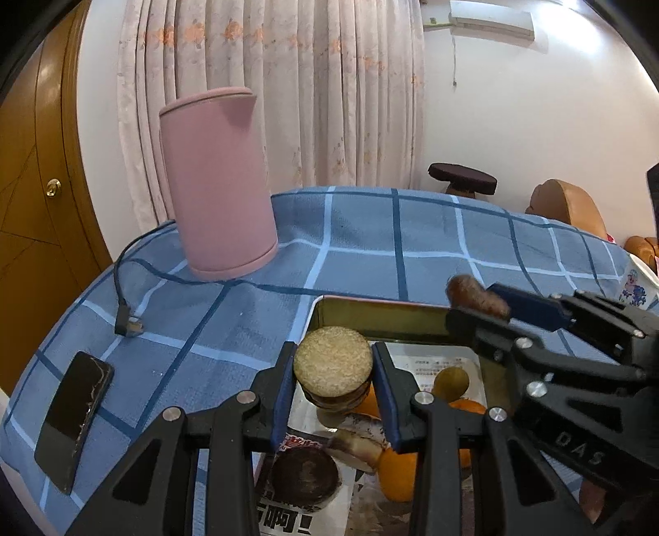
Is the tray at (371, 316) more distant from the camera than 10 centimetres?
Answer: yes
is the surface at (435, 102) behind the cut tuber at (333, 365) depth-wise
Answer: yes
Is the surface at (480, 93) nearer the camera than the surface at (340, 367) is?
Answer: no
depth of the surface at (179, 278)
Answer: 29.6 centimetres
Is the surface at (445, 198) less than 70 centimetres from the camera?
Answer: yes
